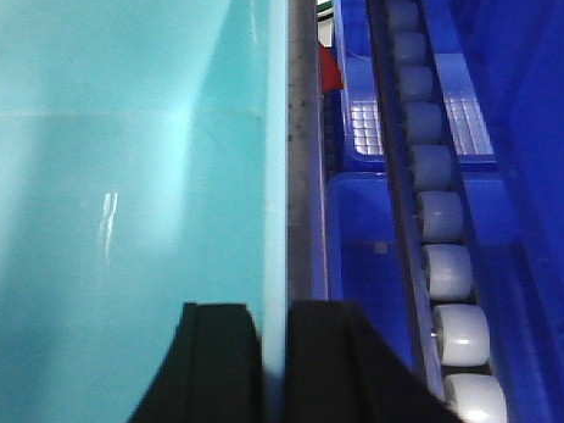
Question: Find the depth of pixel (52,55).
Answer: It's 0.228 meters away.

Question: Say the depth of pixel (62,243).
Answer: Maybe 0.224 meters.

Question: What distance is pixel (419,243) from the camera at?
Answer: I'd say 0.349 meters.

